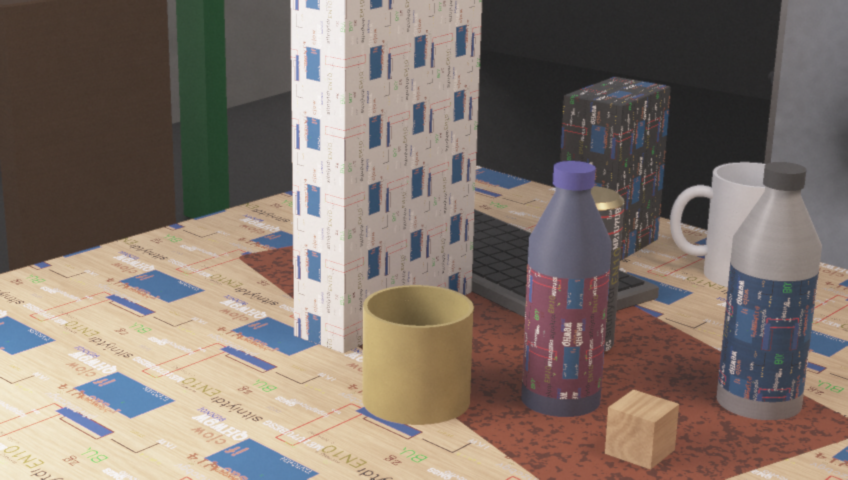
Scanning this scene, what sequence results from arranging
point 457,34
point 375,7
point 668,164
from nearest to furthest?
point 375,7
point 457,34
point 668,164

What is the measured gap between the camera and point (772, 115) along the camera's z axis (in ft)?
7.992

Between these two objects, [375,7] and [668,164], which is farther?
[668,164]

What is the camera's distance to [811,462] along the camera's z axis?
1.016 meters

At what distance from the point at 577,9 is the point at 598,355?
4198mm

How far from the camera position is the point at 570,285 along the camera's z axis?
103.7 centimetres

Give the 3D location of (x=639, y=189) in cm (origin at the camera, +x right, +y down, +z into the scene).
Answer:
(21.0, -4.9, 138.8)

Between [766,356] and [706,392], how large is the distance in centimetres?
7.6

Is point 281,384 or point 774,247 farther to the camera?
point 281,384

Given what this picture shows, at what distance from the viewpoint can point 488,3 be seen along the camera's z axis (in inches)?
211.14

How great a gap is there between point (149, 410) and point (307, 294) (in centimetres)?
17.6

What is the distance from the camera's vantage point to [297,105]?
3.711 feet

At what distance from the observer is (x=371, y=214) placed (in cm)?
115.8

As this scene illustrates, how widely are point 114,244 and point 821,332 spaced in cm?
67.4

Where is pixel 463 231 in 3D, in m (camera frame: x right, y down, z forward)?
(0.035, -0.008, 1.270)

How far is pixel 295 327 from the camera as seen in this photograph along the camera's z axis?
3.934 feet

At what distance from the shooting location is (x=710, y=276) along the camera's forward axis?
4.416ft
